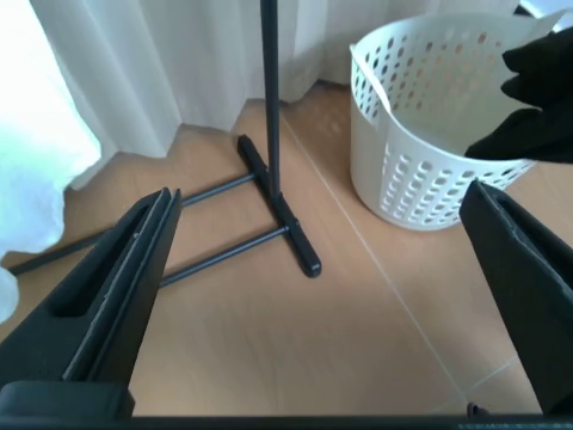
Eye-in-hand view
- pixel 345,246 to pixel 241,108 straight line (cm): 44.9
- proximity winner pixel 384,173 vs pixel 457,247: pixel 384,173
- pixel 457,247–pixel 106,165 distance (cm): 87.2
